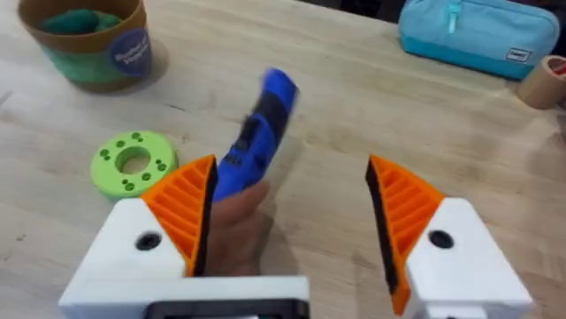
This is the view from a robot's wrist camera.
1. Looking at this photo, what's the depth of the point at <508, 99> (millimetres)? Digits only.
370
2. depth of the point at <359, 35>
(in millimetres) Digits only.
388
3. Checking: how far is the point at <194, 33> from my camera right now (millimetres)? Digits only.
376
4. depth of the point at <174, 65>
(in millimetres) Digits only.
358
